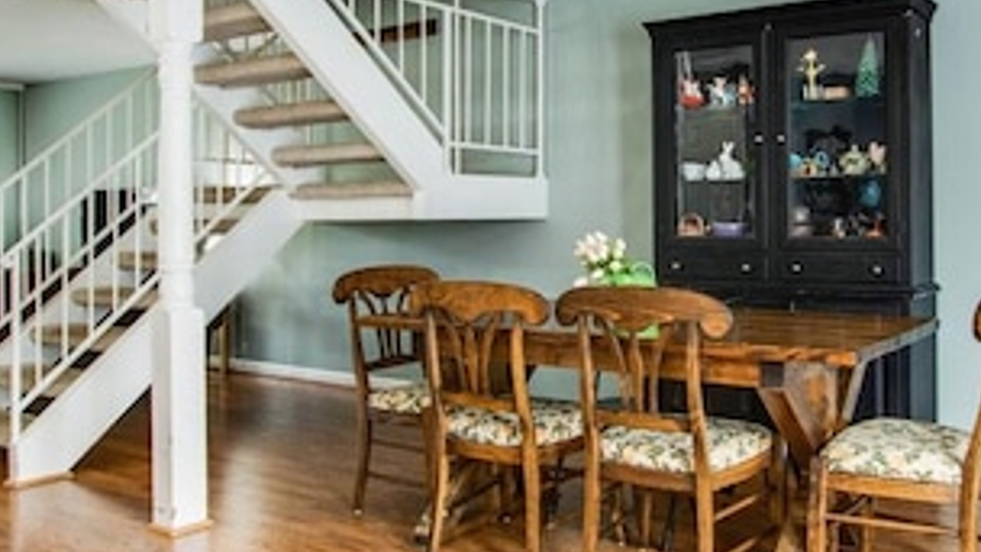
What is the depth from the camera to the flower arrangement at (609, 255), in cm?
320.1
